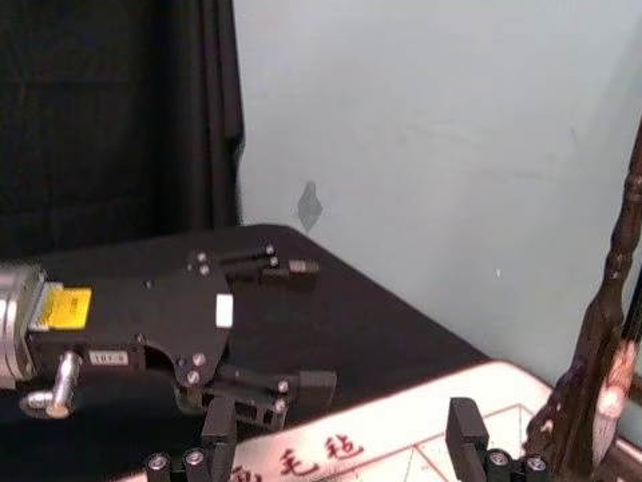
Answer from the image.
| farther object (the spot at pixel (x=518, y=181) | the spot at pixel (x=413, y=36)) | spot at pixel (x=413, y=36) |
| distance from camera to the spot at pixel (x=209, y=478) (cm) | 13.2 |
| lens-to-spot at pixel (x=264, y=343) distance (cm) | 47.7 |
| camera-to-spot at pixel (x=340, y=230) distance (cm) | 67.0 |
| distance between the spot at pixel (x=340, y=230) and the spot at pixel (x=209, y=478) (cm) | 54.6 |
